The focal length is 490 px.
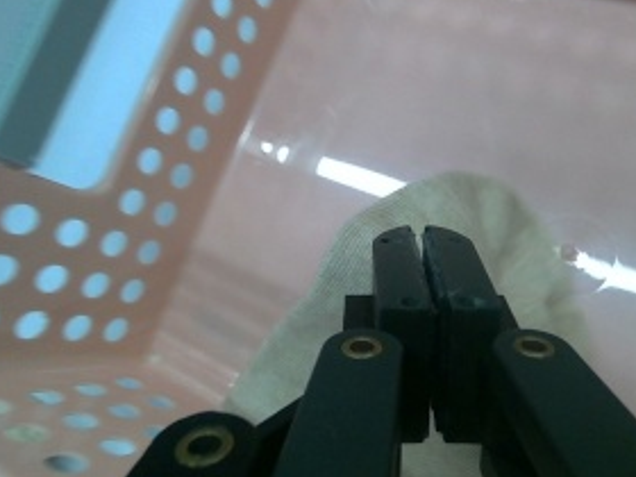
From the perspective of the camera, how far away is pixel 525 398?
0.060m

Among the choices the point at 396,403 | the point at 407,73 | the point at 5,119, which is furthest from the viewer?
the point at 407,73

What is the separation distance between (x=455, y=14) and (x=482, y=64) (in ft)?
0.077

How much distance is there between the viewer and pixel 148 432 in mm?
152

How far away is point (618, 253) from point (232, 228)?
138mm

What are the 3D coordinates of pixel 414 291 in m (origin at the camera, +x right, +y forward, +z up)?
(0.017, 0.084, -0.009)

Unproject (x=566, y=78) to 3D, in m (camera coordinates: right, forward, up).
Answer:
(0.085, 0.159, 0.055)

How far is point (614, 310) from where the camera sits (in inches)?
5.55

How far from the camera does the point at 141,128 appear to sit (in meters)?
0.168

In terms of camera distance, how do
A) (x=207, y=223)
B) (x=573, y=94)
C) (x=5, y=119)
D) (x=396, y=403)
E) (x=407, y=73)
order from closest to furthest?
1. (x=396, y=403)
2. (x=5, y=119)
3. (x=573, y=94)
4. (x=407, y=73)
5. (x=207, y=223)

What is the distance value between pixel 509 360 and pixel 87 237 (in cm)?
14.0

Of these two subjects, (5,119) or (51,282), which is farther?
(51,282)

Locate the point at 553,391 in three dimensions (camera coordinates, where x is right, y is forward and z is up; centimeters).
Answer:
(3.0, 6.0, -2.0)

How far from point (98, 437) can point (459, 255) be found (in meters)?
0.111

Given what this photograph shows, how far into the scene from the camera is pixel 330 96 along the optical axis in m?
0.193

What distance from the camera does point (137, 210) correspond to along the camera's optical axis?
0.579 feet

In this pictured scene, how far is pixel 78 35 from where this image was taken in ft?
0.472

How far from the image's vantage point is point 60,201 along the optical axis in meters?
0.154

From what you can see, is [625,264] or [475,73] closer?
[625,264]

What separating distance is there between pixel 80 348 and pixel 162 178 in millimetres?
64

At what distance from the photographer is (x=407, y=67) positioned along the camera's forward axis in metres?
0.183

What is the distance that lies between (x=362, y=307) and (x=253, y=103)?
0.440 feet
